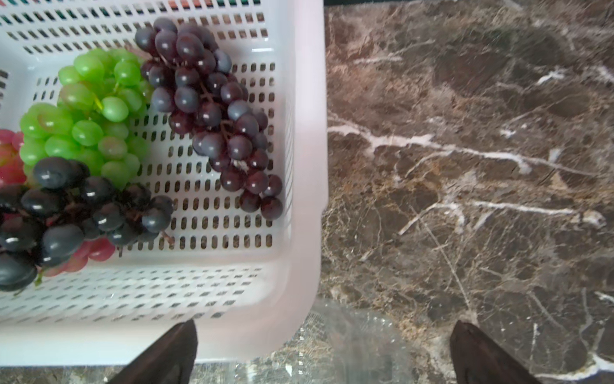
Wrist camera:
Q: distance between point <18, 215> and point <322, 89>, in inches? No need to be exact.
7 in
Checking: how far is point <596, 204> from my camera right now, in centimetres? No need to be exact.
21 cm
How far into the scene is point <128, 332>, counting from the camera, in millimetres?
127 mm
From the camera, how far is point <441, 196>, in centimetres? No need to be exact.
22 cm
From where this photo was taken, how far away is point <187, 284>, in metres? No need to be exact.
0.19 m
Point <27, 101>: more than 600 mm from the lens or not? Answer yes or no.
no
